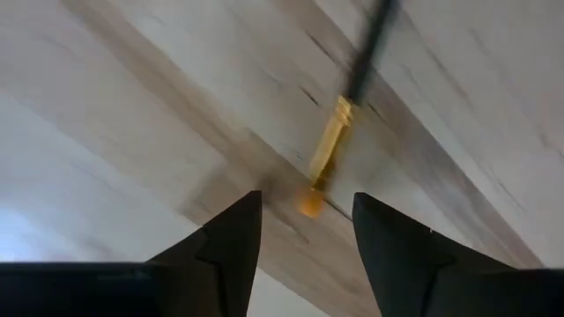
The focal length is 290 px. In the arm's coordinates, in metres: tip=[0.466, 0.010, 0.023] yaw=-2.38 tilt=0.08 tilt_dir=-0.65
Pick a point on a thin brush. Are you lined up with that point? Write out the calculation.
Thin brush: pixel (330, 145)
Where the gripper would land: (308, 202)
Error right in the image ≈ 0.009 m
Error up in the image ≈ 0.024 m
Image right, in the arm's axes = (cos(yaw), sin(yaw)) = (cos(-2.38), sin(-2.38)) = (-0.724, -0.690)
Image up, in the arm's axes = (-sin(yaw), cos(yaw)) = (0.690, -0.724)
Move = error right * image right + error up * image up = 0.009 * (-0.724, -0.690) + 0.024 * (0.690, -0.724) = (0.010, -0.024) m
Target = tip + move = (0.466, 0.010) + (0.010, -0.024) = (0.476, -0.014) m
Length of the move = sqrt(0.010^2 + (-0.024)^2) = 0.026 m
Lined up (within 0.02 m)? 0.026 >= 0.02, so no
